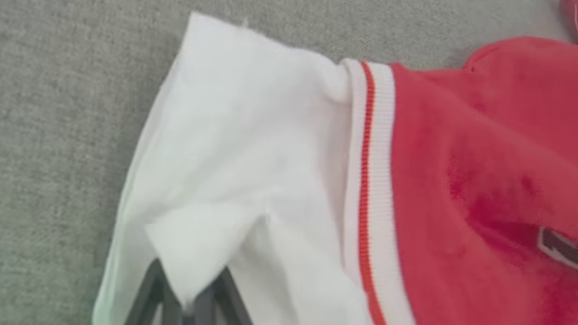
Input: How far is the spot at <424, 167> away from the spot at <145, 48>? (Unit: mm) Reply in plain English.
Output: The vector from the spot at <424, 167> to the spot at <145, 48> has a length of 80 mm.
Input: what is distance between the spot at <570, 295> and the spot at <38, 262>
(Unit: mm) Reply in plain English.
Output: The distance of the spot at <570, 295> from the spot at <38, 262> is about 150 mm.
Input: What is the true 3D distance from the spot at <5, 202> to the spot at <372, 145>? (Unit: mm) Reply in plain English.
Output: The spot at <5, 202> and the spot at <372, 145> are 90 mm apart.
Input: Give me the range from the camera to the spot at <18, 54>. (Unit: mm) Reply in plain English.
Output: The spot at <18, 54> has a depth from the camera of 106 mm.
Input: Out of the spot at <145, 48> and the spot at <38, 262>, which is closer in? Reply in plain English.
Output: Depth-wise, of the spot at <145, 48> and the spot at <38, 262>, the nearer is the spot at <38, 262>.
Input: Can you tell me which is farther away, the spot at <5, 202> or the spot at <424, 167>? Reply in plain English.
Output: Of the spot at <5, 202> and the spot at <424, 167>, the more remote from the camera is the spot at <424, 167>.
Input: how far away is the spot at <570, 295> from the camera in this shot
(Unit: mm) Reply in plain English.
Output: The distance from the camera to the spot at <570, 295> is 165 mm.
